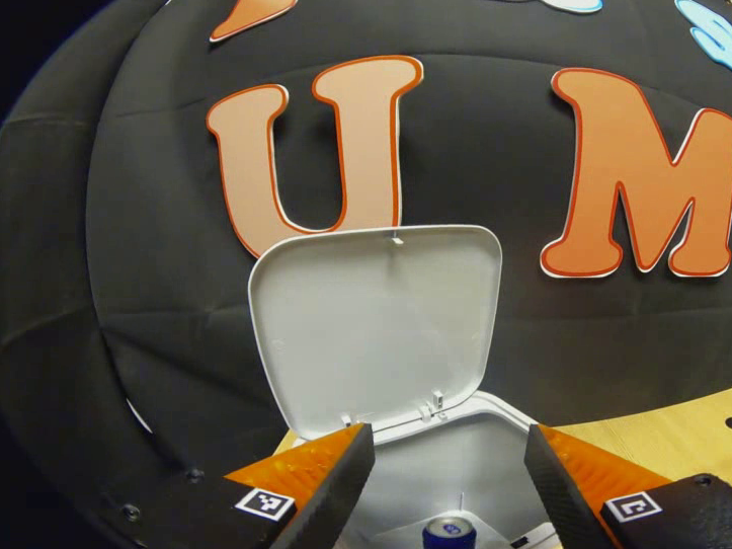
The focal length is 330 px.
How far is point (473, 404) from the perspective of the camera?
0.300 metres

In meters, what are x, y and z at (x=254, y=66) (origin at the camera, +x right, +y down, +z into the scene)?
(-0.194, -0.346, 0.374)

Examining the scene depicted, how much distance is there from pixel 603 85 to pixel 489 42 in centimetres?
16.0

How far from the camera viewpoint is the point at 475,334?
29.9cm

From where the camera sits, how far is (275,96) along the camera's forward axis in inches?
14.95

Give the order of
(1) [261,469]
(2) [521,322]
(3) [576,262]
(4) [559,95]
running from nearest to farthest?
(1) [261,469]
(4) [559,95]
(3) [576,262]
(2) [521,322]

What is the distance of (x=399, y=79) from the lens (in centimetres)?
32.2

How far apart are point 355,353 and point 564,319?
0.332 metres

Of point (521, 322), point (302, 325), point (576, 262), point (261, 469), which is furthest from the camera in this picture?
point (521, 322)

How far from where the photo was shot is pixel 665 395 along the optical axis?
1.425 ft

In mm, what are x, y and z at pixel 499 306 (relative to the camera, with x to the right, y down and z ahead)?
(183, 50, 418)

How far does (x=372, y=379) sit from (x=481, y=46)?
0.446 m

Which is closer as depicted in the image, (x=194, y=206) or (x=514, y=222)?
(x=514, y=222)

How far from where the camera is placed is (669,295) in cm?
34.4

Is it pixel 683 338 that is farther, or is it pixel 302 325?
pixel 683 338

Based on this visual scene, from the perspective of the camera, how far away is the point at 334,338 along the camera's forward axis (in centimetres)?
24.5

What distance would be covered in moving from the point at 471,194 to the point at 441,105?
13.1cm

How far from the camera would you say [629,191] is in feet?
0.993

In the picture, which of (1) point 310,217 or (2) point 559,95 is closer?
(2) point 559,95

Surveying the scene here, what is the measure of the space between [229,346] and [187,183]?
318mm

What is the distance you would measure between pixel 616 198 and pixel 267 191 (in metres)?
0.468

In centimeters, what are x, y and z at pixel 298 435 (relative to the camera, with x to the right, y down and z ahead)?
(-6.9, 15.8, 25.4)

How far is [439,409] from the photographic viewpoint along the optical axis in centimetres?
29.9
